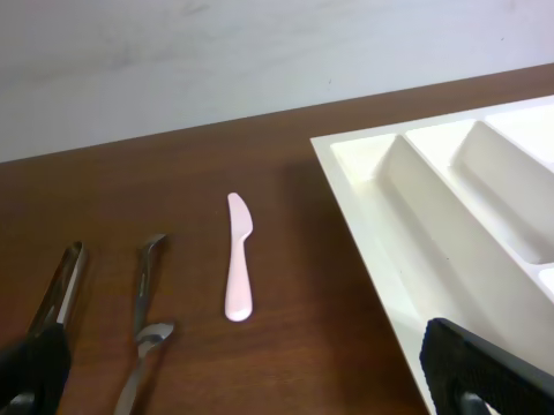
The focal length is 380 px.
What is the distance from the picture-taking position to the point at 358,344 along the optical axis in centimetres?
26.6

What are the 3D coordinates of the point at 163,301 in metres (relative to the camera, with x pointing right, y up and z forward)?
(-0.098, -0.081, 0.315)

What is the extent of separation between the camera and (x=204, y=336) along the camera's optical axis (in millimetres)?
283

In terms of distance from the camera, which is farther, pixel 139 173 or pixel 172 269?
pixel 139 173

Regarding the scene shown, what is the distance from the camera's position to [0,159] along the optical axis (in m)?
0.592

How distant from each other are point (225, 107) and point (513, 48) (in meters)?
0.452

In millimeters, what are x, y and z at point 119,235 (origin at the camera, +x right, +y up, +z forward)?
(-171, -31, 395)

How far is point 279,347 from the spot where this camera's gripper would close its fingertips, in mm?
186

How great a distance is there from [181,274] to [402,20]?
1.569 feet

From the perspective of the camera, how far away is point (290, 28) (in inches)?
21.24

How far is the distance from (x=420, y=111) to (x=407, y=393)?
41.5 cm

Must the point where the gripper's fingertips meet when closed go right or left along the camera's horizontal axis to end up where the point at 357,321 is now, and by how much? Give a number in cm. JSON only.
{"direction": "right", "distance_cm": 6.7}

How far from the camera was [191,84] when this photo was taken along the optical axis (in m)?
0.565

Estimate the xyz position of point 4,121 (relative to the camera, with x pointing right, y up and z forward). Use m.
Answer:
(-0.432, 0.136, 0.558)

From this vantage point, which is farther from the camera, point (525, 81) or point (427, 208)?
point (525, 81)

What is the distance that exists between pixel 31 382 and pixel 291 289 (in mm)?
245

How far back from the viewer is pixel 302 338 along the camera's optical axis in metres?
0.273

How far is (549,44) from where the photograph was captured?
602 millimetres

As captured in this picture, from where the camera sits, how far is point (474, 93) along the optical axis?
0.565 m

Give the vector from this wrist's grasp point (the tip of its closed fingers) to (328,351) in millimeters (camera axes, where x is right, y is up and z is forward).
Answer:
(43, -66, 169)

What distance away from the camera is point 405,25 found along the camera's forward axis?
0.559m

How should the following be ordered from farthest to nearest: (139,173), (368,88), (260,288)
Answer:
1. (368,88)
2. (139,173)
3. (260,288)

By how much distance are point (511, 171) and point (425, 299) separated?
164 millimetres

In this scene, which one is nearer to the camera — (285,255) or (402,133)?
(285,255)

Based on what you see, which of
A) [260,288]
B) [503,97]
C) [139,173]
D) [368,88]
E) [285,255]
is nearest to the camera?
[260,288]

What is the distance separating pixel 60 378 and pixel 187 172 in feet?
1.359

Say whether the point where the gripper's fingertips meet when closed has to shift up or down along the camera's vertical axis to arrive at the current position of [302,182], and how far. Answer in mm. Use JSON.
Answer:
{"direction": "up", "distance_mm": 62}
